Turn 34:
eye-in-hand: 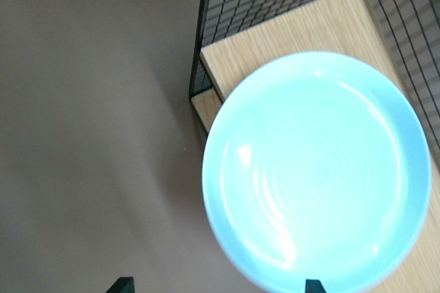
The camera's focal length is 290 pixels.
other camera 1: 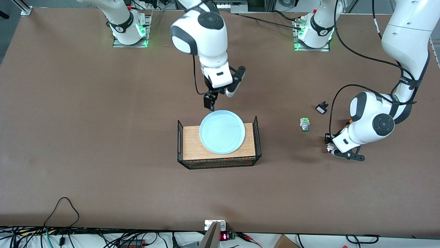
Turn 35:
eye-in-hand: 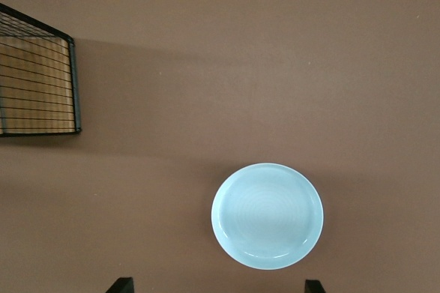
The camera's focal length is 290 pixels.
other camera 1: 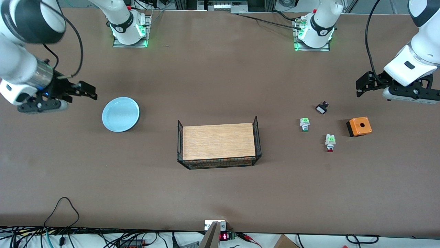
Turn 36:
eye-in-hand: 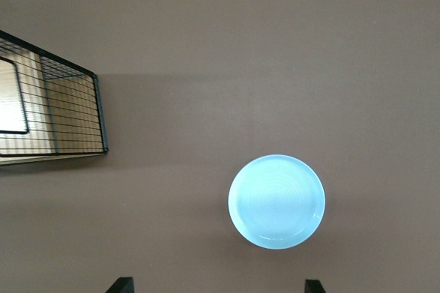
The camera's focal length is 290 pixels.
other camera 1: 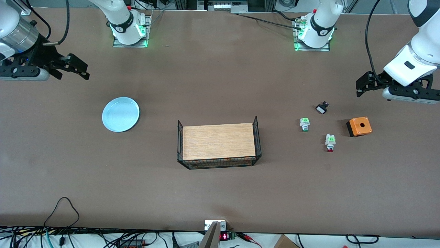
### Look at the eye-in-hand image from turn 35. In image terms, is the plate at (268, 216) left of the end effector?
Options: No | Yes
No

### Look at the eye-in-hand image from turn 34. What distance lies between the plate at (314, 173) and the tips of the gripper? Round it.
4 inches

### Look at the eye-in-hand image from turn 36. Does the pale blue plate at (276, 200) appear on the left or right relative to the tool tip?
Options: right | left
right

